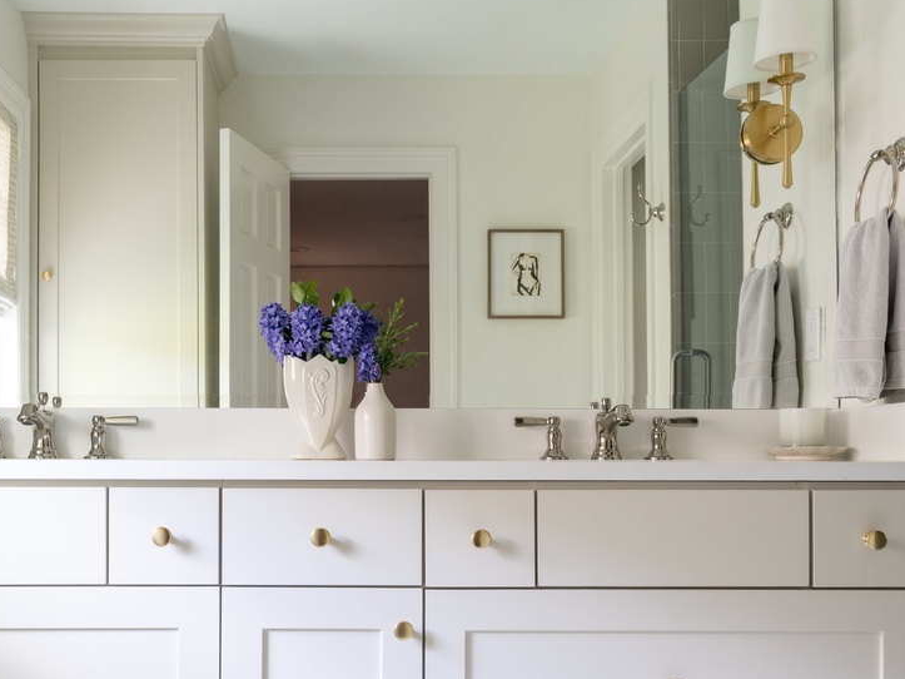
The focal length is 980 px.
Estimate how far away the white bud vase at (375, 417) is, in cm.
184.4
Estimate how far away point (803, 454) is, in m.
1.85
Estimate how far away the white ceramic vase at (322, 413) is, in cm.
181.8
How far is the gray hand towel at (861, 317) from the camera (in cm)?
174.5
